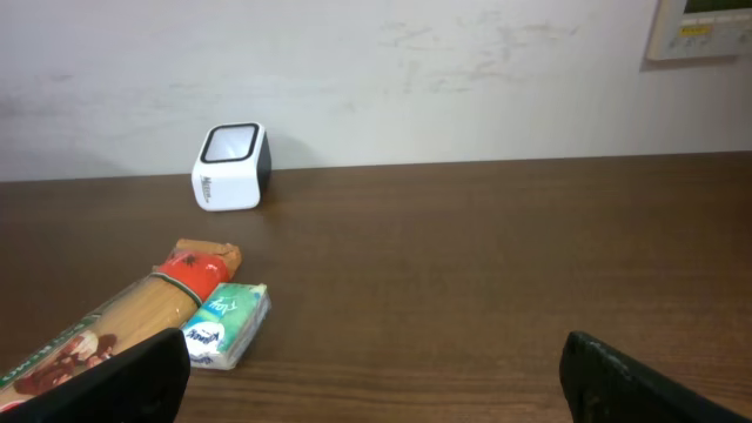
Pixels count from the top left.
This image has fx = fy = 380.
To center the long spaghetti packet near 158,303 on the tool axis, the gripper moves 0.186 m to the left and 0.137 m down.
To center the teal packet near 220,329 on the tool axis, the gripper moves 0.121 m to the left and 0.139 m down.
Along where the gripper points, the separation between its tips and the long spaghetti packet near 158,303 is 0.190 m.
